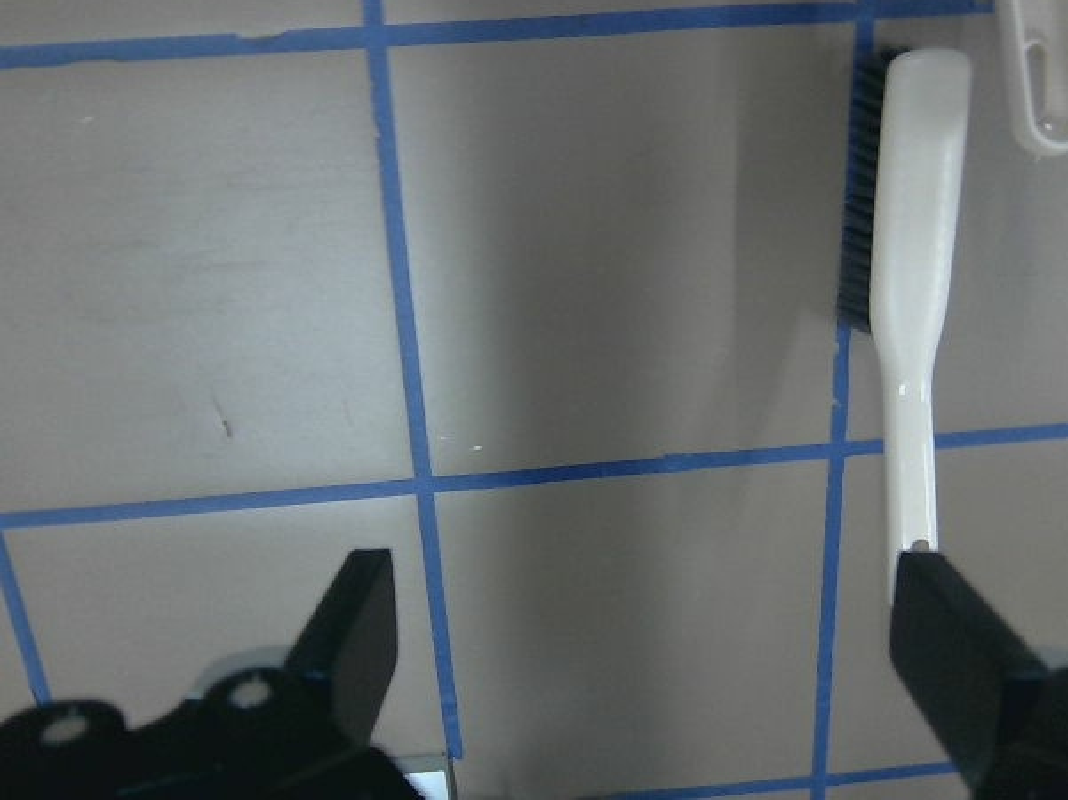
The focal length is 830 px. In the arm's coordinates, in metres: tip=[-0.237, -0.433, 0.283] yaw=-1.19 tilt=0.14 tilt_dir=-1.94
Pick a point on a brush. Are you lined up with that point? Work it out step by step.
Brush: pixel (910, 123)
Going straight down, the gripper lands at: (560, 279)
Error right in the image ≈ 0.158 m
Error up in the image ≈ 0.077 m
Image right, in the arm's axes = (cos(yaw), sin(yaw)) = (cos(-1.19), sin(-1.19)) = (0.372, -0.928)
Image up, in the arm's axes = (-sin(yaw), cos(yaw)) = (0.928, 0.372)
Move = error right · image right + error up · image up = 0.158 · (0.372, -0.928) + 0.077 · (0.928, 0.372) = (0.130, -0.118) m
New position = tip + move = (-0.237, -0.433) + (0.130, -0.118) = (-0.107, -0.551) m
Distance to move = √(0.130² + (-0.118)²) = 0.176 m
Lined up (within 0.02 m)? 0.176 ≥ 0.02, so no
